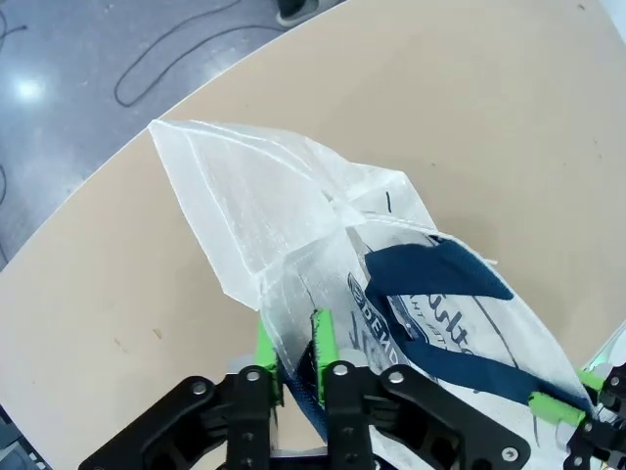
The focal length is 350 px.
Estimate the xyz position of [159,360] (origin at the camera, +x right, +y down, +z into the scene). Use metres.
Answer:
(-0.176, 0.139, 0.367)

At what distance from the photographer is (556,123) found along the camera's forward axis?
1.167 ft

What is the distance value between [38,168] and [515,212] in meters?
1.66

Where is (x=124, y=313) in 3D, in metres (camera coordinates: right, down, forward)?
(-0.215, 0.084, 0.360)

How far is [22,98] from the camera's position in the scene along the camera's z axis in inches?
45.19

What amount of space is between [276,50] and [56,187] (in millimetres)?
1344

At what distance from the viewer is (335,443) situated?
0.07 m

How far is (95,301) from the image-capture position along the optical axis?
0.36 m

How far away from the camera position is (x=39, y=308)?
1.165 ft

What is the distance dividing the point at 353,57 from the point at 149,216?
27.5 centimetres

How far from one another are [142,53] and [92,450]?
4.454ft

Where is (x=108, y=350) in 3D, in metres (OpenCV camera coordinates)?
(-0.246, 0.132, 0.363)

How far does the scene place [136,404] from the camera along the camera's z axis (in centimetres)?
37.1

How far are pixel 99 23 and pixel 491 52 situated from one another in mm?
1566

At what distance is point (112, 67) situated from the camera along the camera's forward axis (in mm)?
1161

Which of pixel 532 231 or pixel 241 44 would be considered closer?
pixel 532 231

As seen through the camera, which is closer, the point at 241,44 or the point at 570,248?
the point at 570,248

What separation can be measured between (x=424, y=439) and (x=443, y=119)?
0.34m

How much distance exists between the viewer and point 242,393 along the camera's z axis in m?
0.10

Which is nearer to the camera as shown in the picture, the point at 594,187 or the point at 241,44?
the point at 594,187

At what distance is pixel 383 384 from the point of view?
0.313 feet
